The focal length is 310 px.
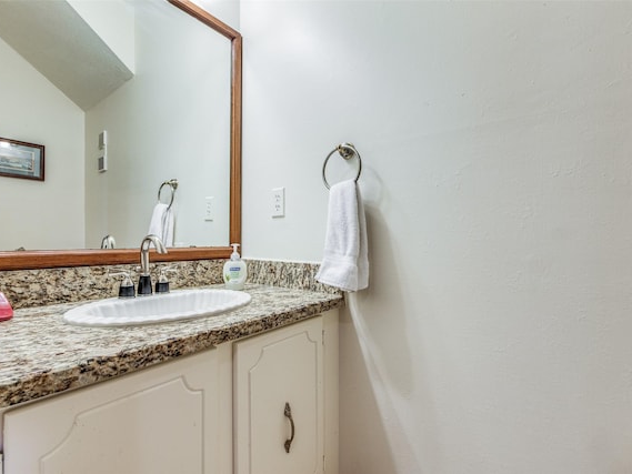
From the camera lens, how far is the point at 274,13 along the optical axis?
4.15 feet

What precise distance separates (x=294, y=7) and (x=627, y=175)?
1189 mm

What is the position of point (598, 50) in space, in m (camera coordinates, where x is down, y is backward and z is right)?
(-0.38, -0.62, 0.58)

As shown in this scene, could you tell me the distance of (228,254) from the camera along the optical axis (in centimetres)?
133

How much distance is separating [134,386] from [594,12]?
1154mm

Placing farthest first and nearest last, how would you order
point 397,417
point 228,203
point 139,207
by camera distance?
1. point 228,203
2. point 139,207
3. point 397,417

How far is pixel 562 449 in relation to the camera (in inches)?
26.2

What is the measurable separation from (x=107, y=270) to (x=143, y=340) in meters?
0.54

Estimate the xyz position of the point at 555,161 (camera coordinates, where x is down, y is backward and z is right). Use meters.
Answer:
(-0.17, -0.67, 0.53)

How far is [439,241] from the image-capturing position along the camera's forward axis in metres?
0.82

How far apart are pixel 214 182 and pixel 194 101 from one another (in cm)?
35

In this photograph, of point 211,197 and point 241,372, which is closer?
point 241,372

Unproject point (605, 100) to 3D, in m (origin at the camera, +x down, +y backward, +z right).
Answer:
(-0.28, -0.62, 0.59)

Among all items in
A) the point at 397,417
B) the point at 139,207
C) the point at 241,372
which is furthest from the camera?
the point at 139,207

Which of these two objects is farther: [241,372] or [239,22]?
[239,22]

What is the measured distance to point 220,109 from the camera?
1367 millimetres

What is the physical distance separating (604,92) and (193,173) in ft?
4.30

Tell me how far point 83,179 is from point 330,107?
0.84m

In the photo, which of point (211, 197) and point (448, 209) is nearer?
point (448, 209)

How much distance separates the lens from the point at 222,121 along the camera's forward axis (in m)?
1.37

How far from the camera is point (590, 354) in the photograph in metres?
0.63

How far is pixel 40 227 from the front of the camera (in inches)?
36.0

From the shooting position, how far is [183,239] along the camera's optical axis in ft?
4.14
